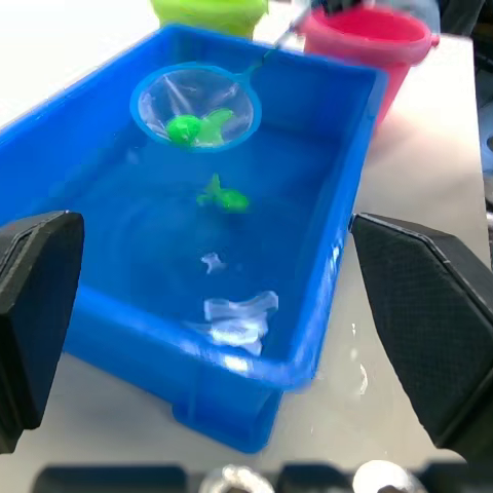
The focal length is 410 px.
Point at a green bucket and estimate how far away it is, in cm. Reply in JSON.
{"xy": [235, 17], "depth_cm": 34.8}
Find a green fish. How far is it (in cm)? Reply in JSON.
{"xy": [229, 199], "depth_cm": 26.6}
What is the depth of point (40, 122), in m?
0.229
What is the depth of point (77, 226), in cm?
9.3
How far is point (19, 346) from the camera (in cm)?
6.0
